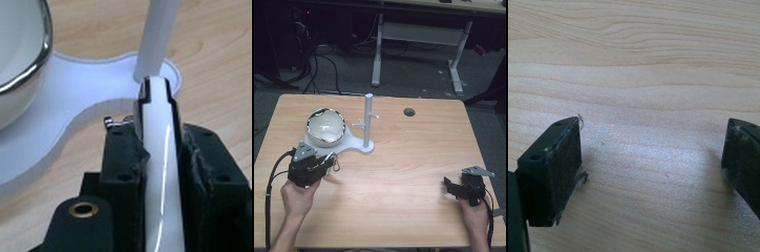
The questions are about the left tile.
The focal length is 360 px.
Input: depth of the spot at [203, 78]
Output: About 32 cm
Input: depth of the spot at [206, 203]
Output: About 8 cm
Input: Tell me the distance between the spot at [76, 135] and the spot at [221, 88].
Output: About 14 cm
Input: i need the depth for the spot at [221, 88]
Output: About 31 cm
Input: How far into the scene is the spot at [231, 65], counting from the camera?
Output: About 34 cm
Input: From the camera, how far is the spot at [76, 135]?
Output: About 26 cm
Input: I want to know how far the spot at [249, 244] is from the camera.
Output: About 7 cm
